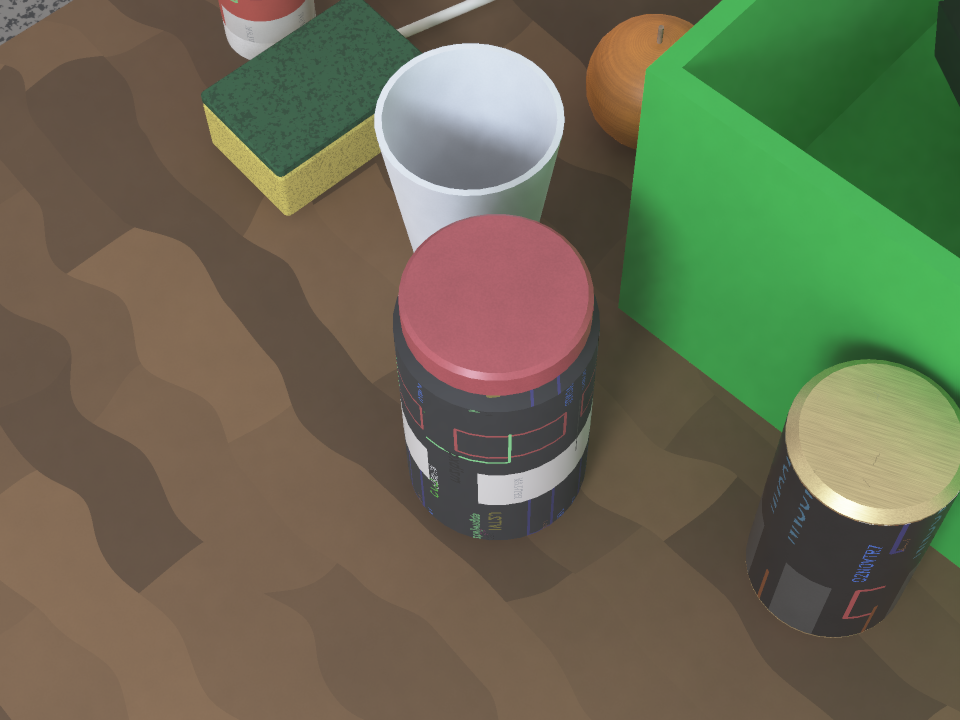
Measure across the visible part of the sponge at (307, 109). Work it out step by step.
True span ~ 10.1 cm
Endpoints: (233, 162), (407, 40)
Span in pixels = sqrt((407 - 233)**2 + (162 - 40)**2) = 213 px
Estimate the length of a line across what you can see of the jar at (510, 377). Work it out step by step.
True span ~ 7.3 cm
Endpoints: (398, 377), (594, 377)
Span in pixels = 594 - 398 = 196 px
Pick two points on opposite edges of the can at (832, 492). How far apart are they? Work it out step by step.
True span ~ 6.4 cm
Endpoints: (769, 472), (939, 526)
Span in pixels = sqrt((939 - 769)**2 + (526 - 472)**2) = 178 px
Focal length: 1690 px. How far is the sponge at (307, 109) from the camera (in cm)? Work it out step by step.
Distance = focal length * true span / span in pixels = 1690 * 10.1 / 213 = 80.1 cm
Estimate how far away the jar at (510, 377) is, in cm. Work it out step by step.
Distance = focal length * true span / span in pixels = 1690 * 7.3 / 196 = 62.9 cm
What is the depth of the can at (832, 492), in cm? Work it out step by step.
Distance = focal length * true span / span in pixels = 1690 * 6.4 / 178 = 60.8 cm
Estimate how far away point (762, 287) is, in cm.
66.7
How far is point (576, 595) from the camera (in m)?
0.702
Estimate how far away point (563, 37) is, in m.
0.847
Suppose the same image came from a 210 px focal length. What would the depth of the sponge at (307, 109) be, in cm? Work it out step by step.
Distance = focal length * true span / span in pixels = 210 * 10.1 / 213 = 10.0 cm
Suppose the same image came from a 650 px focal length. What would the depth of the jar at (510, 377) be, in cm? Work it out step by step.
Distance = focal length * true span / span in pixels = 650 * 7.3 / 196 = 24.2 cm
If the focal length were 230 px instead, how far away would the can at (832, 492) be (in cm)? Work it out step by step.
Distance = focal length * true span / span in pixels = 230 * 6.4 / 178 = 8.3 cm
